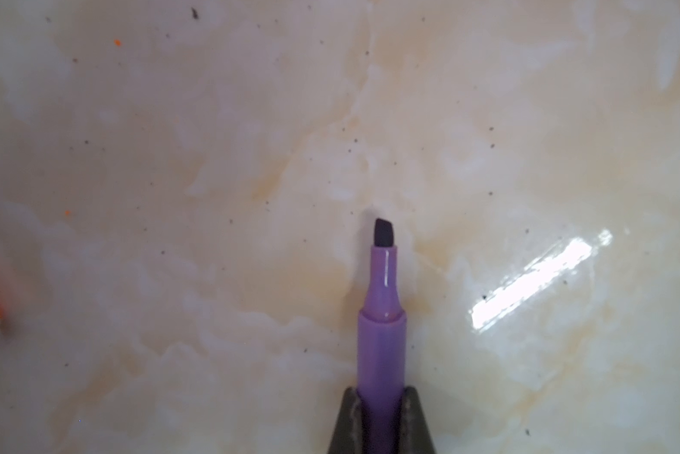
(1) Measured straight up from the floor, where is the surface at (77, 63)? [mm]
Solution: 0 mm
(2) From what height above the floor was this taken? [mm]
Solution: 93 mm
